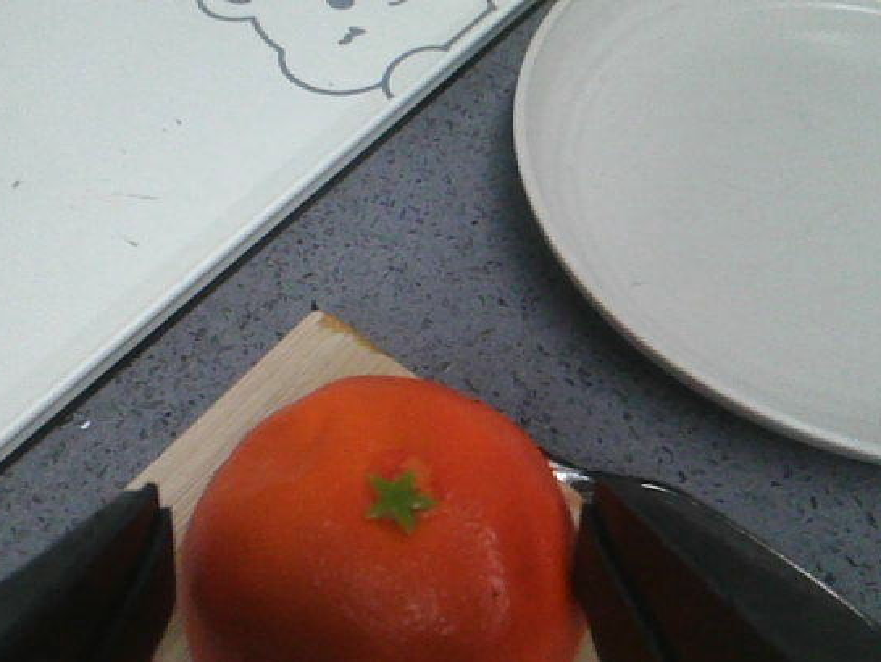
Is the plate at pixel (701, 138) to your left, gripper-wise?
No

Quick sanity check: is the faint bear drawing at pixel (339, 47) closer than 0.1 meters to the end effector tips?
No

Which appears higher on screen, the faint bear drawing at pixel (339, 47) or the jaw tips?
The faint bear drawing at pixel (339, 47) is higher in the photo.

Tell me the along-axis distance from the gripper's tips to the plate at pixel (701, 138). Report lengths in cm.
In the pointing direction, the distance still to close between the jaws and the plate at pixel (701, 138) is 15.0 centimeters.

